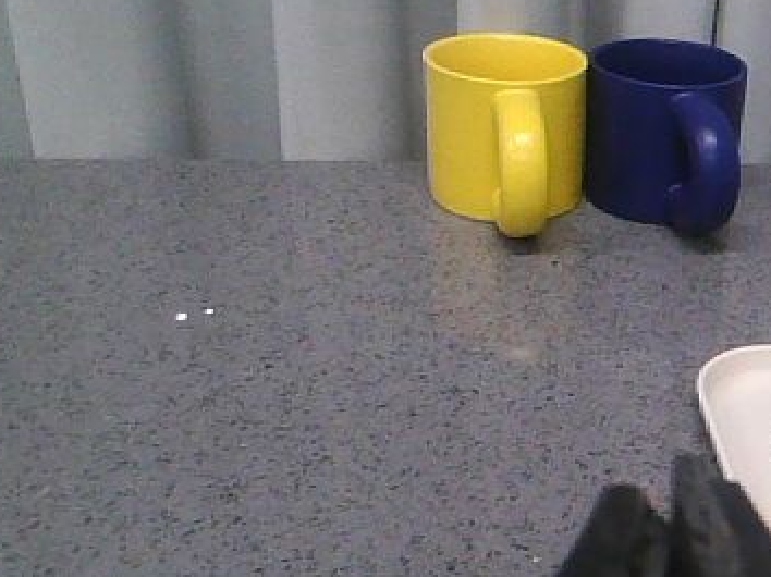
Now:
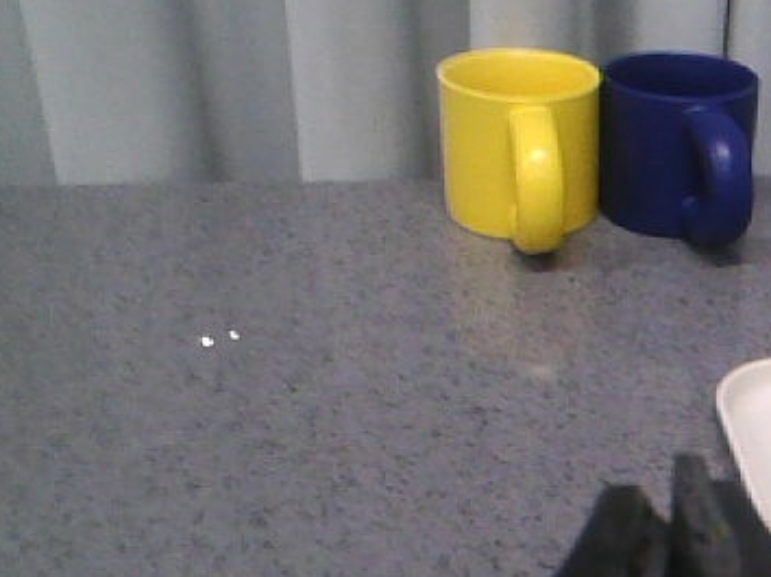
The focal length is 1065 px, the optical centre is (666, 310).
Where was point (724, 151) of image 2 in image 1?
[710, 138]
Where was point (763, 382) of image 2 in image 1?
[743, 368]
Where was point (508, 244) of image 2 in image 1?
[491, 227]
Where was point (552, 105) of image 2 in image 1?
[537, 89]
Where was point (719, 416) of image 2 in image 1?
[698, 402]
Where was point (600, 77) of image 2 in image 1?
[586, 62]
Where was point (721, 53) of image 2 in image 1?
[710, 41]
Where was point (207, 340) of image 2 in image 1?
[183, 316]
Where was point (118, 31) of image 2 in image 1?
[100, 4]
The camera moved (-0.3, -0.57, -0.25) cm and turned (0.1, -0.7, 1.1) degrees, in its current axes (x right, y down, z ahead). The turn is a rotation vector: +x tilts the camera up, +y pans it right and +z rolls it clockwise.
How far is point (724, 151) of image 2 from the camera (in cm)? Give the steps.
In image 1: (710, 138)
Lens distortion: small
With the camera's turn undone = (710, 138) rotated by (-0.1, 0.7, -1.1) degrees = (720, 139)
Parallax in y = 139 − 151 = -12 px
Pixels from centre = 139 − 310 = -171 px
Depth = (focal length × move down − pixels from centre × move ahead) ÷ parallax = (1065 × (-0.57) − (-171) × (-0.25)) ÷ (-12) = (-607.05 − 42.75) ÷ (-12) = -649.8 ÷ (-12) = 54.1 cm
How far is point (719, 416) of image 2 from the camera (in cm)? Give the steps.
In image 1: (698, 402)
Lens distortion: small
With the camera's turn undone = (698, 402) rotated by (-0.1, 0.7, -1.1) degrees = (713, 403)
Parallax in y = 403 − 416 = -13 px
Pixels from centre = 403 − 310 = 93 px
Depth = (focal length × move down − pixels from centre × move ahead) ÷ parallax = (1065 × (-0.57) − 93 × (-0.25)) ÷ (-13) = (-607.05 − (-23.25)) ÷ (-13) = -583.8 ÷ (-13) = 44.9 cm
